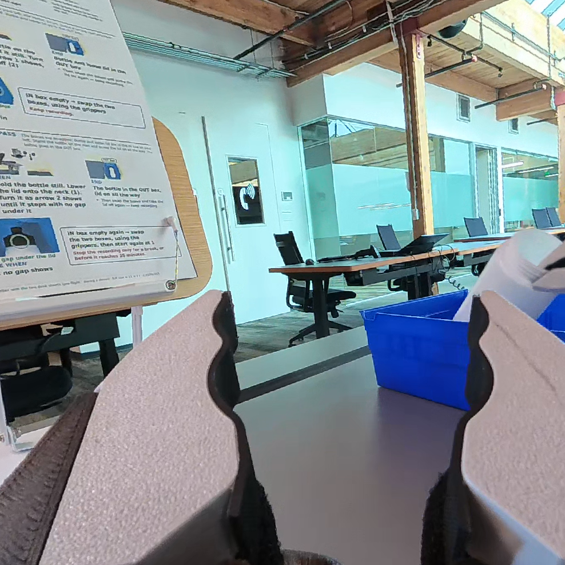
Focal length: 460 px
[INFO] point (297, 525) distance to camera: 30.8 cm.
[INFO] Euclidean point (297, 525)–point (115, 397): 26.6 cm.
[INFO] point (203, 560)–point (464, 337) distance: 41.8 cm.
[INFO] camera range to point (464, 337): 43.4 cm.
[INFO] deeper object, point (203, 560) vs point (115, 397): Point (115, 397).
[INFO] point (400, 257) camera range: 282.1 cm.
